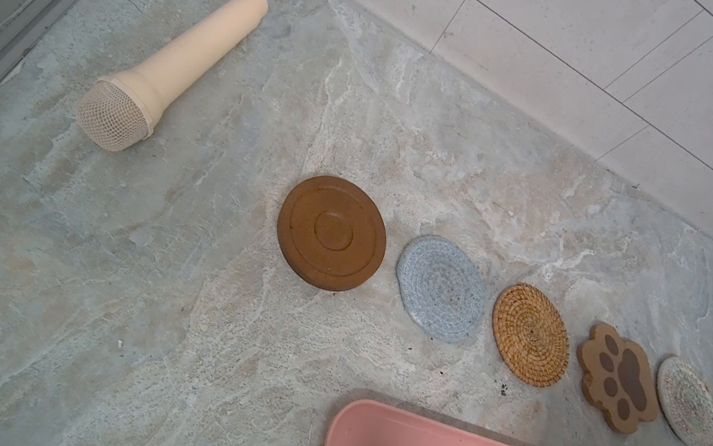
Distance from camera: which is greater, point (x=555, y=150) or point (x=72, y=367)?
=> point (x=555, y=150)
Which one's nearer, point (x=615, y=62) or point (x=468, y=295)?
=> point (x=468, y=295)
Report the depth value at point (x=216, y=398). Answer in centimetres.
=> approximately 26.9 cm
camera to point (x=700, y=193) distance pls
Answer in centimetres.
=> approximately 63.6 cm
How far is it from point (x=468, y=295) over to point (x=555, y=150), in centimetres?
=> approximately 30.4 cm
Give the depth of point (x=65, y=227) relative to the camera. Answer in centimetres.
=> approximately 27.6 cm
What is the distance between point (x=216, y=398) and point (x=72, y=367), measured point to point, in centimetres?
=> approximately 9.7 cm
